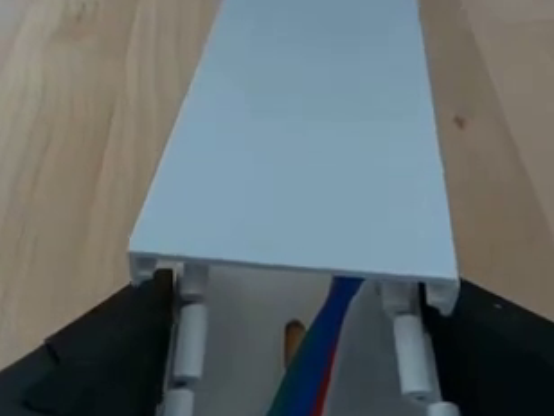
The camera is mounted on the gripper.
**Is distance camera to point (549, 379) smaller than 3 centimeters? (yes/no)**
no

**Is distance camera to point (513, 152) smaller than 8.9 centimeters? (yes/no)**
no

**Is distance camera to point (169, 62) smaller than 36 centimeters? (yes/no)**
yes

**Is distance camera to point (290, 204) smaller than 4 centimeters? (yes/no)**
no

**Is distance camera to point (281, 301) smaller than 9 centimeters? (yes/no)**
no

